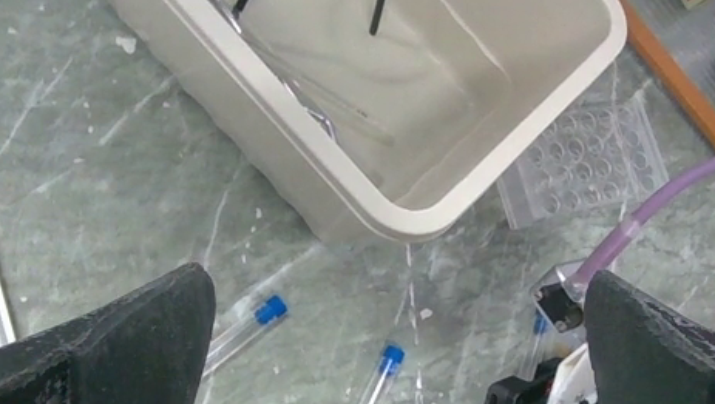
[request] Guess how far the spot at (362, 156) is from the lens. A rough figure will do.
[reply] Roughly 46 cm.
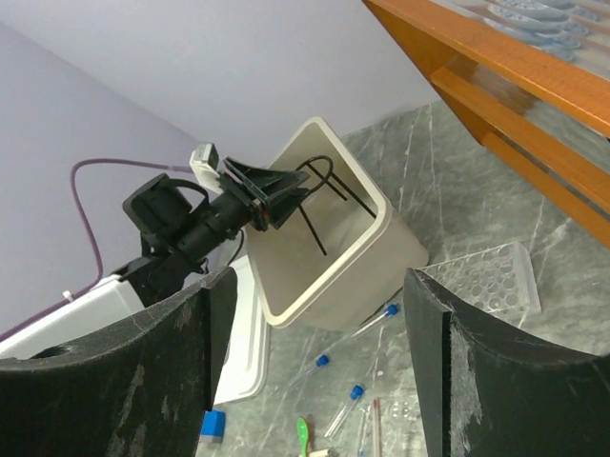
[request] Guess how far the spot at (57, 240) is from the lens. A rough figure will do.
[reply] Roughly 79 cm.
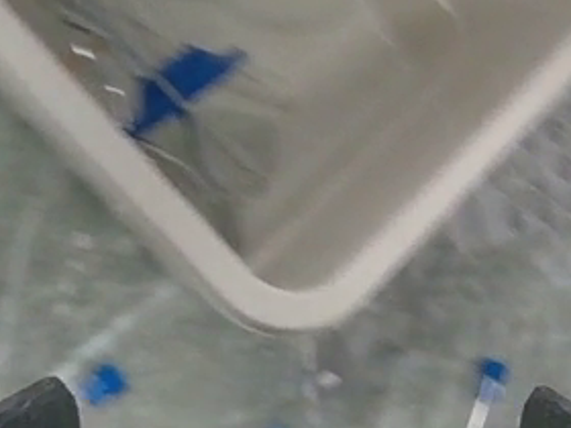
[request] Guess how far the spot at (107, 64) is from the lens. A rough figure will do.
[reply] Roughly 39 cm.
